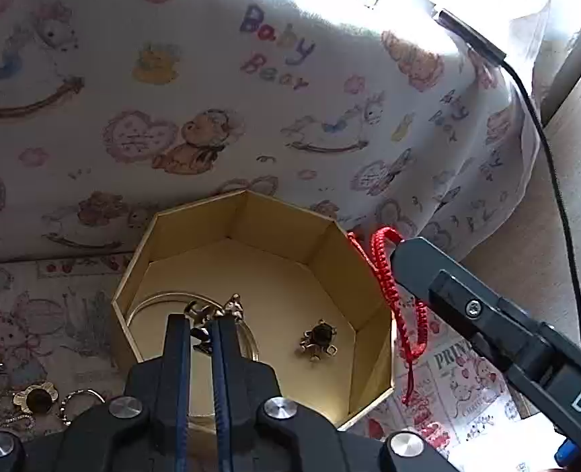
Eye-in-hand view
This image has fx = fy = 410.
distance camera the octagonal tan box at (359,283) 20.9 centimetres
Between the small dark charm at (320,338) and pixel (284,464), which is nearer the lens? Pixel (284,464)
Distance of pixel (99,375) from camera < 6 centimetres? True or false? False
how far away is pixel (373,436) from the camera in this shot 20.1 centimetres
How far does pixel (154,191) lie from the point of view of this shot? 17.3 centimetres
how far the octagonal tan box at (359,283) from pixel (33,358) 15.8 centimetres
